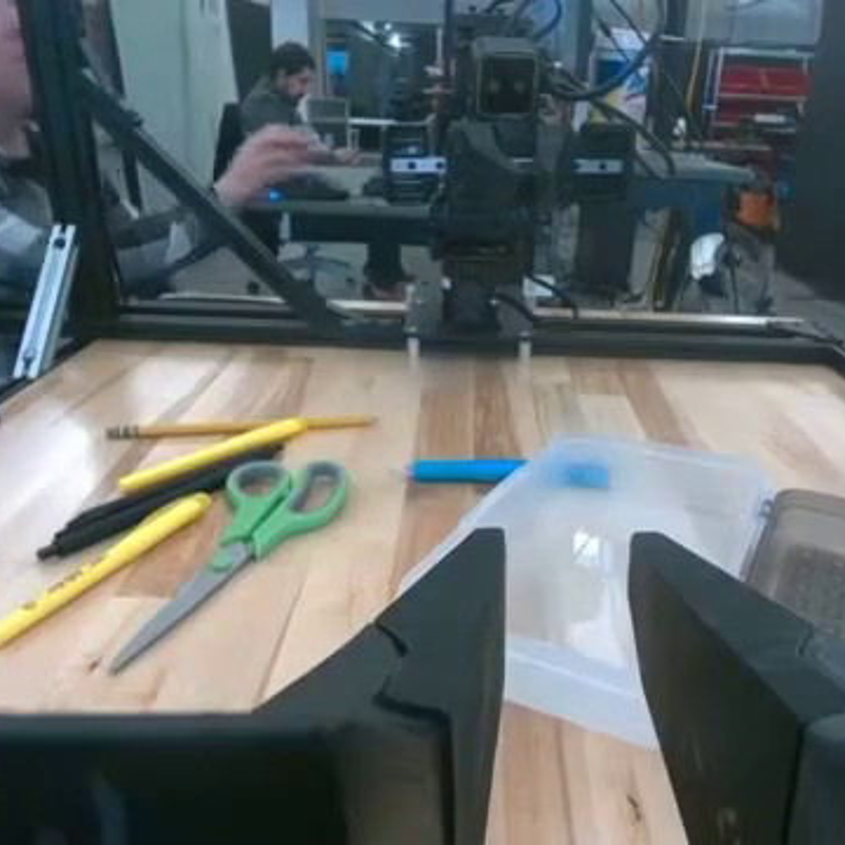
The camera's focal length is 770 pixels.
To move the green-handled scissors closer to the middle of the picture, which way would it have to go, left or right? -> Right
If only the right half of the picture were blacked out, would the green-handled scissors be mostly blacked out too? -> No
